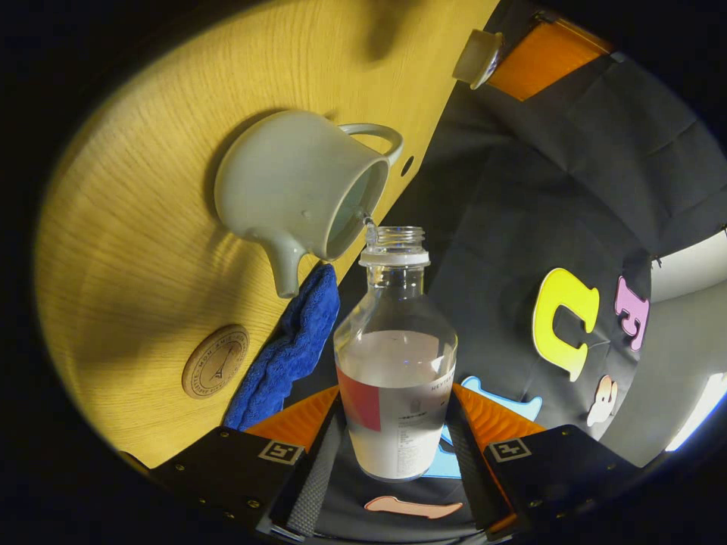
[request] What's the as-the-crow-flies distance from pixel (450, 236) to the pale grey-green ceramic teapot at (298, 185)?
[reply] 556 mm
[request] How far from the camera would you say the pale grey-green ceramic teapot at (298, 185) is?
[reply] 77 mm
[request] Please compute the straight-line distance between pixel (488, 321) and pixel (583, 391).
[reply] 518 mm
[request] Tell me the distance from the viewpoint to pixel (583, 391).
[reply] 439 mm
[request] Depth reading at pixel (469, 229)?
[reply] 582 mm
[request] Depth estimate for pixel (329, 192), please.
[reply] 75 mm
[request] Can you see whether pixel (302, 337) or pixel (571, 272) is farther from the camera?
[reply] pixel (571, 272)
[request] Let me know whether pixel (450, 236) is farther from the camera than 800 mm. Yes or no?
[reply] no
